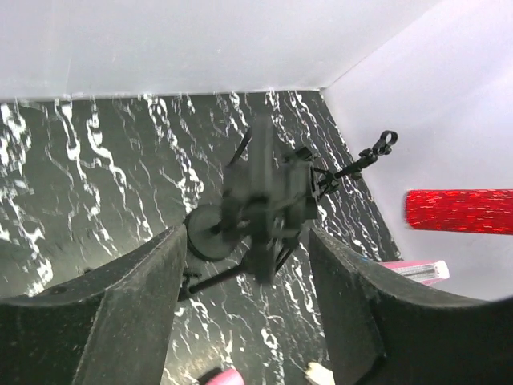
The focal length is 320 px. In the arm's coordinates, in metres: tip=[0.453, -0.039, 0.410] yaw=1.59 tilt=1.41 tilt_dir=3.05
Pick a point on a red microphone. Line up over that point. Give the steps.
Red microphone: pixel (438, 210)
Going straight down, the gripper lands at: (92, 320)
Gap right in the picture ≈ 0.207 m
Gap up in the picture ≈ 0.069 m
Picture right, in the arm's axes = (cos(yaw), sin(yaw)) = (cos(1.59), sin(1.59)) = (-0.019, 1.000)
Picture up, in the arm's axes = (-sin(yaw), cos(yaw)) = (-1.000, -0.019)
Move = gap right × picture right + gap up × picture up = 0.207 × (-0.019, 1.000) + 0.069 × (-1.000, -0.019) = (-0.073, 0.206) m
New position = tip + move = (0.453, -0.039) + (-0.073, 0.206) = (0.380, 0.167) m
Length of the move = √((-0.073)² + 0.206²) = 0.219 m
Already lined up (within 0.02 m)? 0.219 ≥ 0.02, so no
